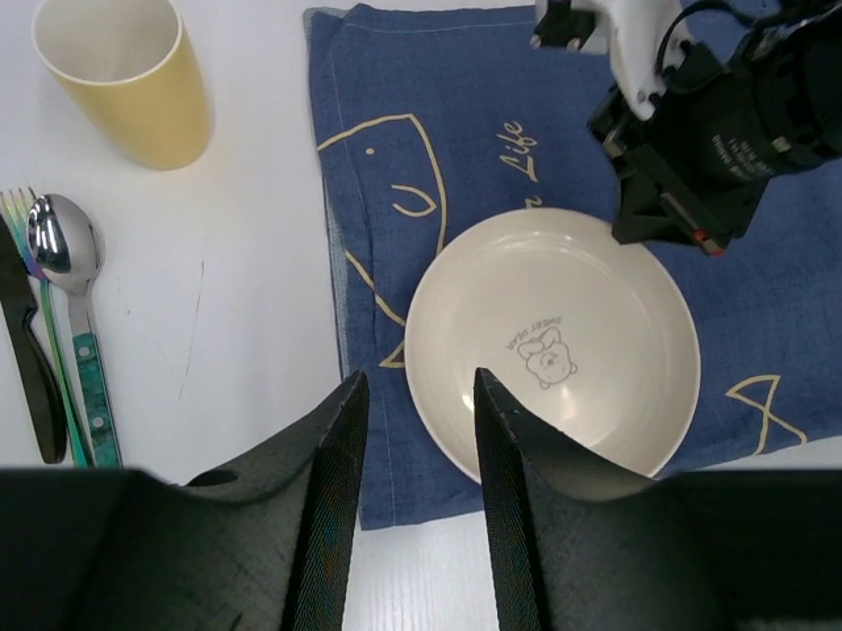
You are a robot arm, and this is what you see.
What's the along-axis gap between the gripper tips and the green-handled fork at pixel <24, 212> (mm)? Still 200 mm.
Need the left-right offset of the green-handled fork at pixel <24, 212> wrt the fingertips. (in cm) Approximately 27.4 cm to the left.
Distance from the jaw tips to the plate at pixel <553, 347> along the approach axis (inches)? Approx. 5.2 in.
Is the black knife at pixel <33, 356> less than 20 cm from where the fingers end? no
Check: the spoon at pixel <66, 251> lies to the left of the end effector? yes
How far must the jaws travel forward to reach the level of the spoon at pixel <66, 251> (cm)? It's 16.0 cm.
